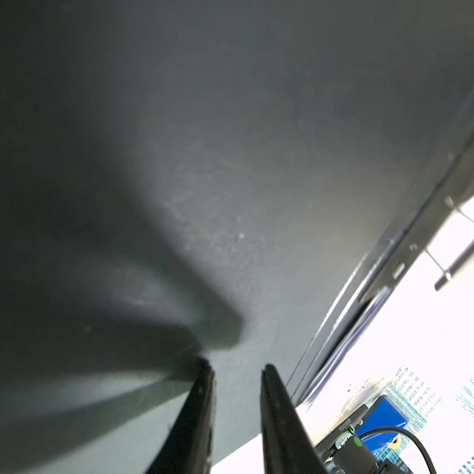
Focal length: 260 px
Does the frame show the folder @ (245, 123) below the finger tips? No.
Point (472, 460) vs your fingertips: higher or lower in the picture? Lower.
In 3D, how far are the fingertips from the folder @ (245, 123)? 8.4 centimeters.
